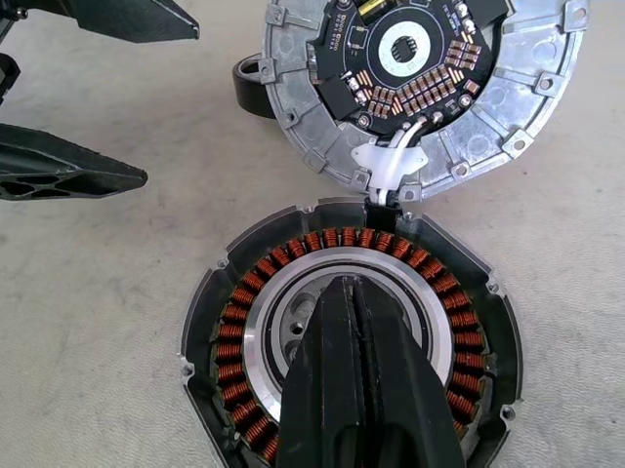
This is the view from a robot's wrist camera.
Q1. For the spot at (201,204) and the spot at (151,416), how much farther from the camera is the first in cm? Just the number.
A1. 5.0

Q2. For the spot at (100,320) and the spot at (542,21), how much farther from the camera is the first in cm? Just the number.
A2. 3.5

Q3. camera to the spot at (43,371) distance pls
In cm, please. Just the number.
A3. 12.4

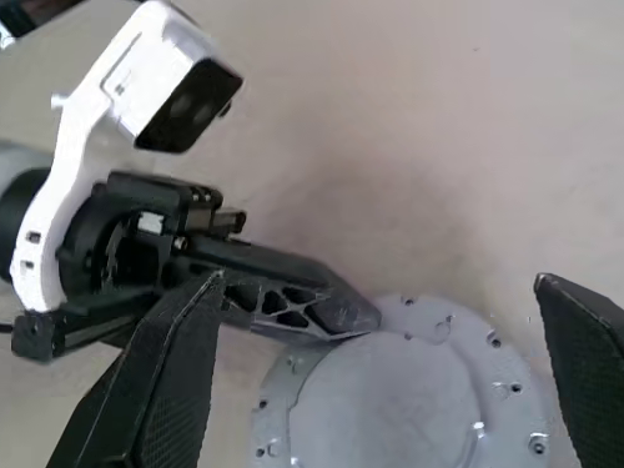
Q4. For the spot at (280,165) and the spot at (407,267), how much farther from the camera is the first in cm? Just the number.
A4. 6.2

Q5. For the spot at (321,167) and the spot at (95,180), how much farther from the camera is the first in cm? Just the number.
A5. 10.9

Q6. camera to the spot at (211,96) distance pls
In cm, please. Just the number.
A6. 16.6

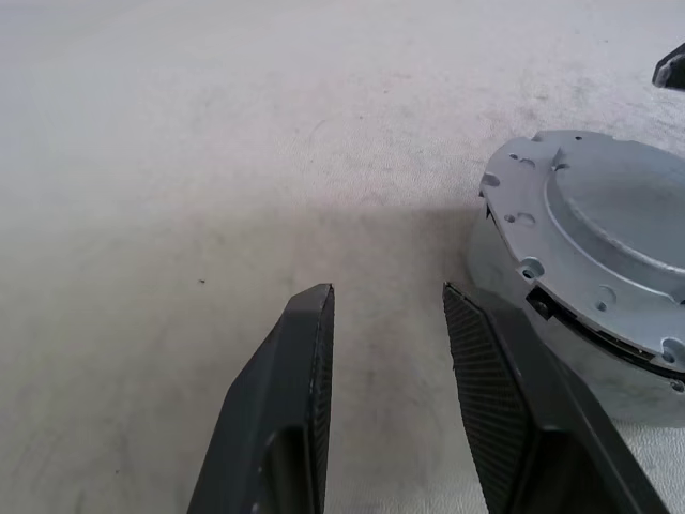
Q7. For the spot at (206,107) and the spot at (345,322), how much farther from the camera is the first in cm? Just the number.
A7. 7.5

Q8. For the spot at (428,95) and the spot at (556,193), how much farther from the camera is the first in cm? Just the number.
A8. 9.8

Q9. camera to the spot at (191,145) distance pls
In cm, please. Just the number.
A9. 17.2

